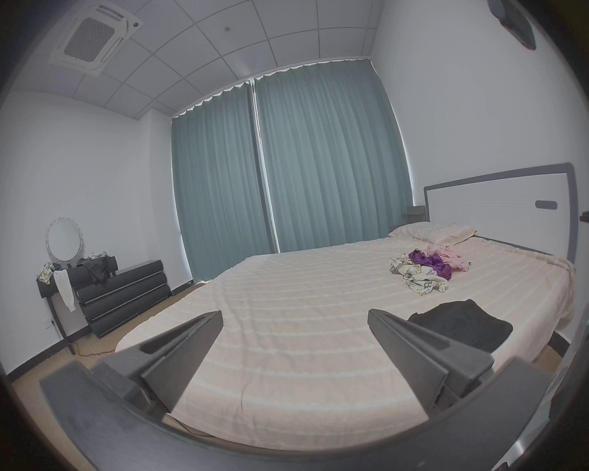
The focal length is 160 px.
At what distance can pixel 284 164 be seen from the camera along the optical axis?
5.993 feet

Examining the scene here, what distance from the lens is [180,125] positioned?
1.938 meters

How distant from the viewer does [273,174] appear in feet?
6.111

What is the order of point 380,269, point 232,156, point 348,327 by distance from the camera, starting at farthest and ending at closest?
point 232,156
point 380,269
point 348,327

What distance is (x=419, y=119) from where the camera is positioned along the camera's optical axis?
1.118 meters

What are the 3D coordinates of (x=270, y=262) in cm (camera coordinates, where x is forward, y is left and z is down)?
(136.4, 20.9, 23.2)

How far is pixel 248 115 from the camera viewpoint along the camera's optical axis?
1786mm

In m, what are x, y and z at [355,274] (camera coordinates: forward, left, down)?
(0.799, -0.322, 0.208)

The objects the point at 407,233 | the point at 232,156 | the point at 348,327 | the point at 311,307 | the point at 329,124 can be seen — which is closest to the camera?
the point at 348,327

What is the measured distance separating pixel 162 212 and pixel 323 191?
7.409ft

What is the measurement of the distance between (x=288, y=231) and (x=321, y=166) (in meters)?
0.879

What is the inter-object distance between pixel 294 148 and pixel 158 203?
6.666 feet

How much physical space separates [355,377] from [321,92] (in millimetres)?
2584

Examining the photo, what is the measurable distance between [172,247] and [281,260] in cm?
179.4

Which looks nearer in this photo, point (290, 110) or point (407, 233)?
point (407, 233)

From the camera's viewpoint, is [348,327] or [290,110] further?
[290,110]

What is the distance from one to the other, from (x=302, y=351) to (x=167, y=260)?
2.366 meters

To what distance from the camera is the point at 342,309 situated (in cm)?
53.6

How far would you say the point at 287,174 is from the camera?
184.0 centimetres

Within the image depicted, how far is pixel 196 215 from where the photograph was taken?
2083 mm

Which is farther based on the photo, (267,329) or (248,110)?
(248,110)

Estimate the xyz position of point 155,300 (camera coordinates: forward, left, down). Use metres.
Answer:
(1.543, 1.786, 0.839)

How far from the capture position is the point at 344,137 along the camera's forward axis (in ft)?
5.515
